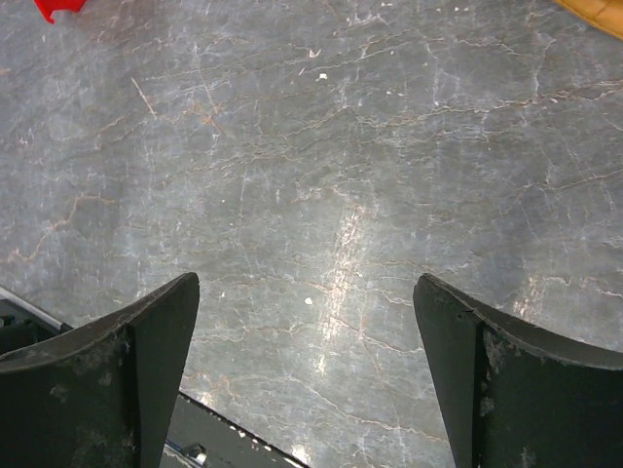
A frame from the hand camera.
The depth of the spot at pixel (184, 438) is 42 centimetres.
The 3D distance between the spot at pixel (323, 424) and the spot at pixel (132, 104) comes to 41 centimetres.
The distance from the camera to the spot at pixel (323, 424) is 35 centimetres.
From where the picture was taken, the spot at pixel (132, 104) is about 45 centimetres away.
